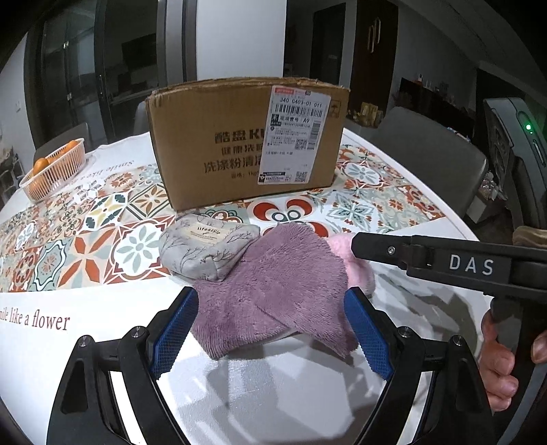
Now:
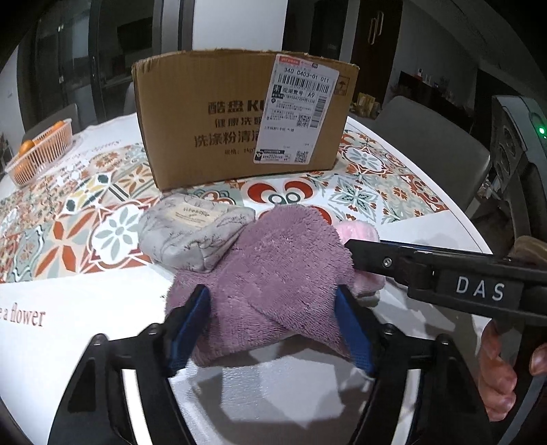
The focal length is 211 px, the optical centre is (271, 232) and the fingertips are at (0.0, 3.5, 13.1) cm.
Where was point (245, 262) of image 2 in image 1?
[252, 272]
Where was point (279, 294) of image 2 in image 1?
[278, 297]
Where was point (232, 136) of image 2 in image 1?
[238, 162]
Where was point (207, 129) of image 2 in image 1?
[215, 156]
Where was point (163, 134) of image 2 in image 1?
[176, 161]
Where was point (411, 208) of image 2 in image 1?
[406, 218]
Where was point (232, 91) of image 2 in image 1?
[235, 122]
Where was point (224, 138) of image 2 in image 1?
[231, 164]
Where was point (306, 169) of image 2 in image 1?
[306, 187]
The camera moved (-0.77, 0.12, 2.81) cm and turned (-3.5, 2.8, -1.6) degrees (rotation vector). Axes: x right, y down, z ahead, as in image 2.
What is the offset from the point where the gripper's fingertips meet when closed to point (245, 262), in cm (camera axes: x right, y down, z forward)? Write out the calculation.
Match in image 1: (252, 272)
Lens distortion: small
With the camera's turn undone = (252, 272) rotated by (3.5, -2.8, 1.6) degrees = (241, 258)
Parallax in x = 241 - 245 = -4 px, too small to triangulate
Depth by eye ~ 12.3 cm
Right of the camera = (x - centre x) * depth / focal length = (245 - 271) * 12.3 / 211 = -1.5 cm
Down from the camera = (y - centre y) * depth / focal length = (262 - 232) * 12.3 / 211 = 1.7 cm
Offset = (right, down, depth) - fingertips = (-1.5, 1.7, 12.3) - (0.0, 3.5, 13.1) = (-1.5, -1.8, -0.8) cm
Between the fingers? no
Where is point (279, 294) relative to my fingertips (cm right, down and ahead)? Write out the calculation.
Match in image 1: (278, 297)
Lens distortion: small
With the camera's turn undone = (278, 297) rotated by (3.5, -2.8, 1.6) degrees = (266, 283)
Parallax in x = 266 - 279 = -13 px
Pixels from centre = 266 - 271 = -5 px
Depth = (focal length * move right - pixels from centre * move ahead) / parallax = (211 * (-0.77) - (-5) * 2.81) / (-13) = (-162.47 - (-14.05)) / (-13) = -148.42 / (-13) = 11.4 cm
Right of the camera = (x - centre x) * depth / focal length = (279 - 271) * 11.4 / 211 = 0.4 cm
Down from the camera = (y - centre y) * depth / focal length = (294 - 232) * 11.4 / 211 = 3.3 cm
Offset = (right, down, depth) - fingertips = (0.4, 3.3, 11.4) - (0.0, 3.5, 13.1) = (0.4, -0.2, -1.7) cm
Between the fingers? yes
